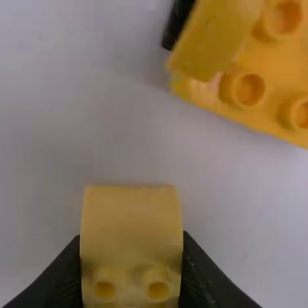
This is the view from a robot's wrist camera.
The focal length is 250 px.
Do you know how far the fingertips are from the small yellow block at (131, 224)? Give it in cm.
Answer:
2.3
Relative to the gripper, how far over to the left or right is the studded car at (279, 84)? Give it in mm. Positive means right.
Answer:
+37
